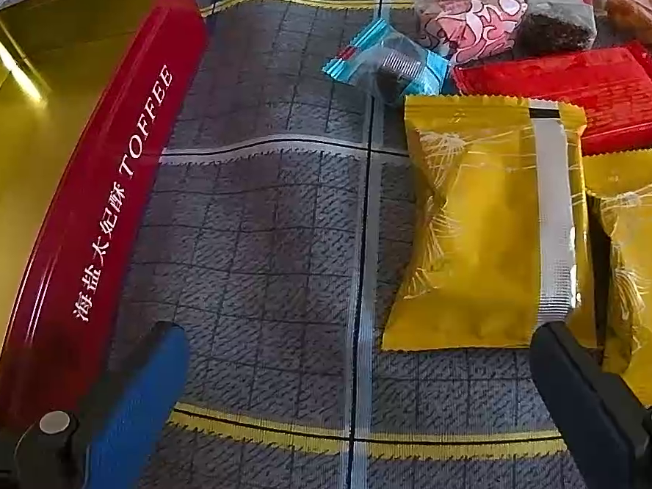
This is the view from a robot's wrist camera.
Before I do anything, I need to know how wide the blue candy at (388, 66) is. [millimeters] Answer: Something like 29 millimeters.
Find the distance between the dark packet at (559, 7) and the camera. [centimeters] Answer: I'd say 19 centimeters.
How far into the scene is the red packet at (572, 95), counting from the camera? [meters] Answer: That's 0.18 meters.
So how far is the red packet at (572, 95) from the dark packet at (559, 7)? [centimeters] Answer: 5 centimeters or so.
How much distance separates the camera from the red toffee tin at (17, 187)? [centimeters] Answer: That's 20 centimeters.
